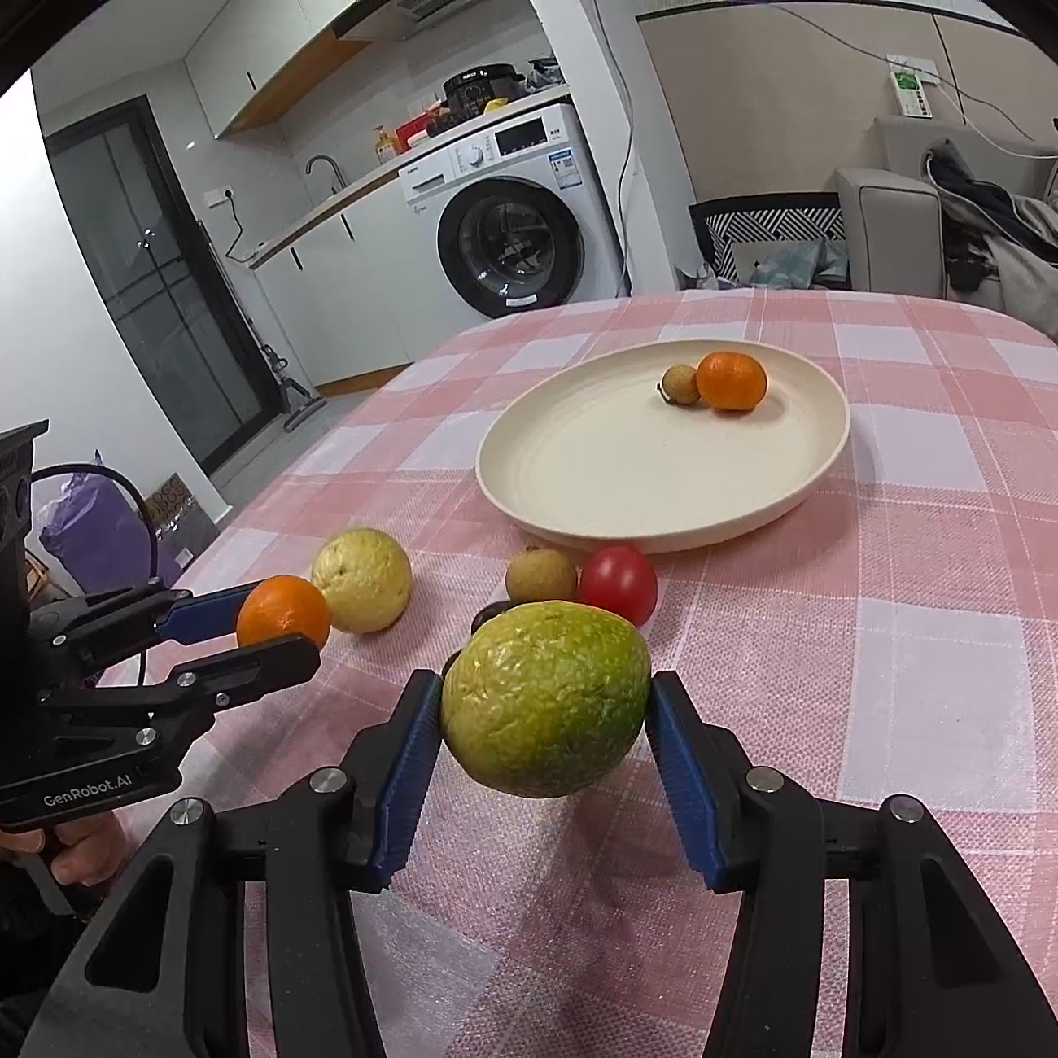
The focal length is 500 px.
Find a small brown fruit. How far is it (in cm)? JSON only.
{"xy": [676, 387], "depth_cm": 27.3}
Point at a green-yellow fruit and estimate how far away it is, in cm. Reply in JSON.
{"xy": [545, 696], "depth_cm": 9.6}
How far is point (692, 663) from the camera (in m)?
0.164
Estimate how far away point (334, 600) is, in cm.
20.3
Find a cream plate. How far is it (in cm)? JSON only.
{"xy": [586, 461], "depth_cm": 27.1}
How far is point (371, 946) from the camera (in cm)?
11.8
